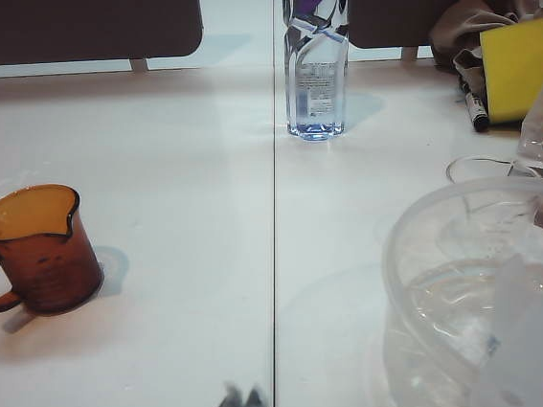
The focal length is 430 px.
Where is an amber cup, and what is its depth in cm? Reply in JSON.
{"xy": [34, 251], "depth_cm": 24.3}
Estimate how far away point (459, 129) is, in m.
0.460
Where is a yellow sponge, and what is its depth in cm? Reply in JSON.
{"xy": [519, 53], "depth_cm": 44.2}
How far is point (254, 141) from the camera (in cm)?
45.5
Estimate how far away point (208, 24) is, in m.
0.869
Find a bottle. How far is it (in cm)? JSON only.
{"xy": [316, 67], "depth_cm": 40.8}
